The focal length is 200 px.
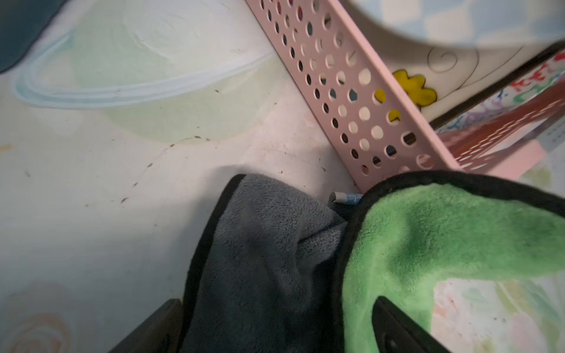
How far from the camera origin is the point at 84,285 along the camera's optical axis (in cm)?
12.5

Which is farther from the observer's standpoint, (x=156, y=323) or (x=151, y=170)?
(x=151, y=170)

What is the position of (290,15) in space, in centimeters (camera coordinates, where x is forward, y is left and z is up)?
(15.6, -1.0, 12.6)

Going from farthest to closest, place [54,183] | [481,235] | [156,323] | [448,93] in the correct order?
[448,93] → [54,183] → [481,235] → [156,323]

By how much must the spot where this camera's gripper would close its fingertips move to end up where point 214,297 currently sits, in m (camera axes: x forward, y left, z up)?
(0.020, 0.037, -0.011)

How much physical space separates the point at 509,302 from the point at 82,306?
334 millimetres

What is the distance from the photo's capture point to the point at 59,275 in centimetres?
12.4

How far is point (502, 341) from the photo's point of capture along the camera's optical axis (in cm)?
16.5

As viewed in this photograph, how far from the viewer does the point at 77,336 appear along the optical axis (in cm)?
11.8

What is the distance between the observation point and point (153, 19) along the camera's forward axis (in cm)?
19.1

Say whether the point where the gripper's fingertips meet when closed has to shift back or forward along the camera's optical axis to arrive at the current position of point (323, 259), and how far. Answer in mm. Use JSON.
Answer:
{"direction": "forward", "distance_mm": 30}

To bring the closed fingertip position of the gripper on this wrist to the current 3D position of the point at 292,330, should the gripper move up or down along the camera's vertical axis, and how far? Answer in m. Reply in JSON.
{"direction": "down", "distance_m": 0.029}

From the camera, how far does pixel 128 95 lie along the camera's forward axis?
16.6 centimetres

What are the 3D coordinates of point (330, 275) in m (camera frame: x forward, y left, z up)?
(0.124, -0.033, -0.053)

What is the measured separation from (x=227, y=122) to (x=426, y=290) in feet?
0.615

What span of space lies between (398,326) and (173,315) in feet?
0.309

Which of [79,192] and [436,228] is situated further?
[79,192]

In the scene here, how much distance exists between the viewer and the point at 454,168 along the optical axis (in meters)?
0.097

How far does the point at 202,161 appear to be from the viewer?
16.2cm

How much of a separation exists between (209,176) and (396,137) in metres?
0.134

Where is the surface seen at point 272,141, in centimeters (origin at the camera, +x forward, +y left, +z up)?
(17.7, 0.5, 3.7)

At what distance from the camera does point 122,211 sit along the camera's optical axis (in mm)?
141

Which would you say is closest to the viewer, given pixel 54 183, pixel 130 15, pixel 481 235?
pixel 481 235

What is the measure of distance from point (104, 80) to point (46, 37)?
0.202ft

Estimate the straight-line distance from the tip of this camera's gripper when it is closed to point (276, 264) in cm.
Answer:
2.4

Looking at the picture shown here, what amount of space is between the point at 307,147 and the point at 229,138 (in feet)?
0.230

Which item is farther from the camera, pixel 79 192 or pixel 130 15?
pixel 130 15
